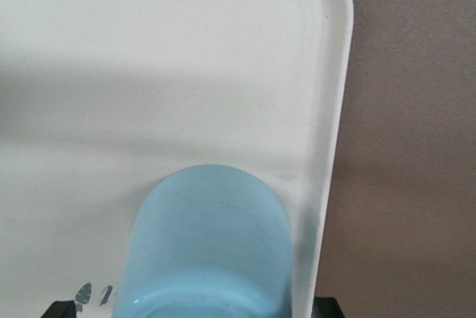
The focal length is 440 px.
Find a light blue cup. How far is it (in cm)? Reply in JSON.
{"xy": [211, 280], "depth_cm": 12.8}
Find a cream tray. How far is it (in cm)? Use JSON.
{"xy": [29, 92], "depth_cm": 19.5}
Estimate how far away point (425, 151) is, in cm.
20.2
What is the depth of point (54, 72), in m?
0.193
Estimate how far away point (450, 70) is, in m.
0.194
